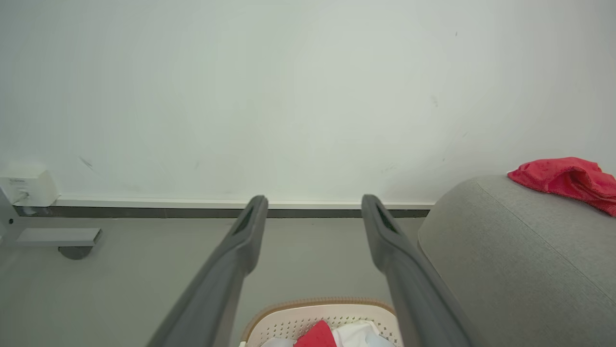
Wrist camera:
Query: The spot at pixel (493,104) vs the spot at pixel (378,251), which is nearer the lens?
Result: The spot at pixel (378,251) is in front.
Query: Depth-wise, which is further back, the spot at pixel (527,102) or the spot at pixel (451,60)?
Result: The spot at pixel (527,102).
Query: The spot at pixel (395,140) or the spot at pixel (276,54): which one is nearer the camera?
Result: It's the spot at pixel (276,54).
Query: Along the viewing direction, how far away is the spot at pixel (221,205)?
Result: The spot at pixel (221,205) sits about 71.8 centimetres away.
Query: Checking: how far is the spot at pixel (493,104) from the spot at pixel (276,54)?
Result: 65.9 centimetres or so.
